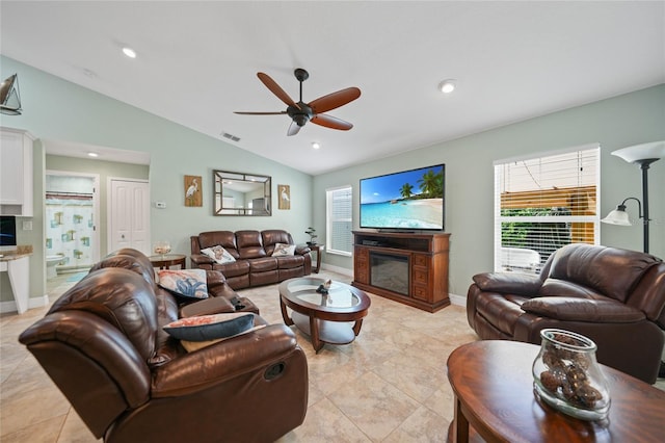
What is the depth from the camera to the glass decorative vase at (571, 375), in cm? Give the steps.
Opposite edges: (572, 331), (572, 417)
Actual span parallel to the image plane ≈ 32.5 cm
Span in pixels = 417 - 331 = 86 px
Focal length ≈ 230 px
Depth = focal length · actual span / span in pixels = 230 · 32.5 / 86 = 86.9 cm
